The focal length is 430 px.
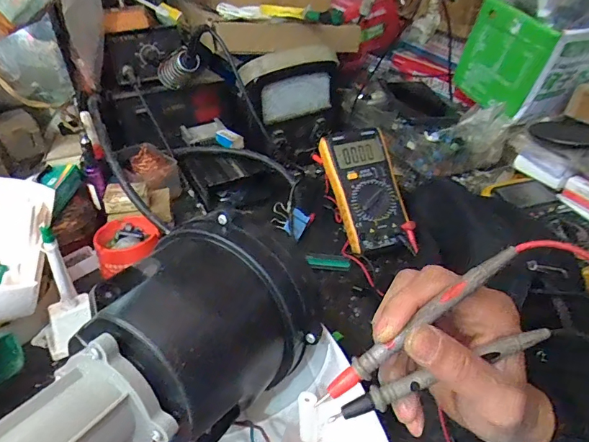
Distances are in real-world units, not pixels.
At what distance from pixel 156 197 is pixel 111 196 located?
0.196 ft

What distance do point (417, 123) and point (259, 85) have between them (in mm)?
242

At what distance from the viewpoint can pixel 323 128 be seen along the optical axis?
2.462ft

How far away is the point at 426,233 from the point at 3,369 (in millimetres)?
462

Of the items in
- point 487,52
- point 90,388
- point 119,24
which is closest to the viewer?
point 90,388

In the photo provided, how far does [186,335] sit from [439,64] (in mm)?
753

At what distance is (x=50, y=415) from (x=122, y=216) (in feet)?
1.280

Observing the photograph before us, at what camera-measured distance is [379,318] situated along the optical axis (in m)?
0.243

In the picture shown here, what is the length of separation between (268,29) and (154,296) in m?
0.541

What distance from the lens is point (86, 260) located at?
1.830 ft

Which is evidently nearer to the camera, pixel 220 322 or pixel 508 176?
pixel 220 322

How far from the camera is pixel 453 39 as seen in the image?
0.737 meters

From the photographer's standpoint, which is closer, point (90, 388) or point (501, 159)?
point (90, 388)

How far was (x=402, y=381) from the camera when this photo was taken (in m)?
0.246

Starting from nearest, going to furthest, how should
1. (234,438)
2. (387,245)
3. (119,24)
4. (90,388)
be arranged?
(90,388) < (234,438) < (387,245) < (119,24)

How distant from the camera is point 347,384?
0.790 feet

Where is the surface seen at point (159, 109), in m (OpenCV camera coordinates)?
(-0.235, -0.195, 0.753)

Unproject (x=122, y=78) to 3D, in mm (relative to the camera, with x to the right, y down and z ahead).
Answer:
(-283, -235, 711)

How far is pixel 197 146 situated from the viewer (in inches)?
27.85

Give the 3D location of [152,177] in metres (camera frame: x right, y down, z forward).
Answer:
(-0.218, -0.067, 0.663)

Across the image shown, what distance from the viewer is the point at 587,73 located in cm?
58.8

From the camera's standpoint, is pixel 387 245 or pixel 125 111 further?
pixel 125 111

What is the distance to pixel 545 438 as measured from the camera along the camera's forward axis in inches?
11.34
